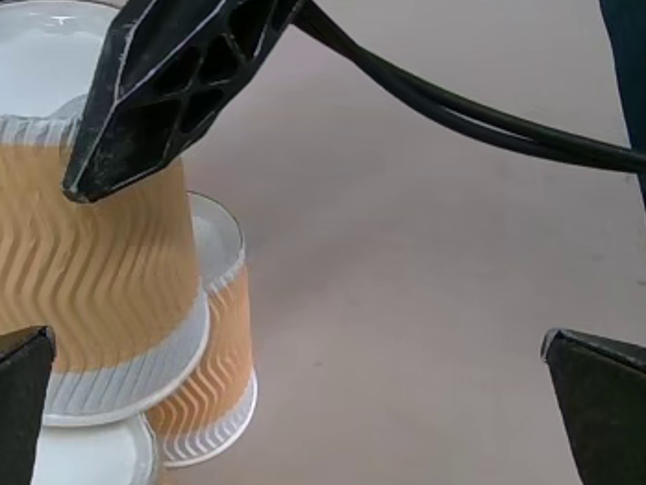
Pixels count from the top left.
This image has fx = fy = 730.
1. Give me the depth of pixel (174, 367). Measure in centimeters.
18.4 cm
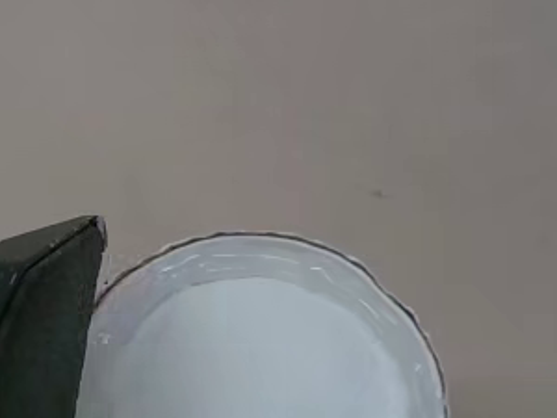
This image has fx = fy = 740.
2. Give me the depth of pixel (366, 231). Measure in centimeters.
22.0 cm
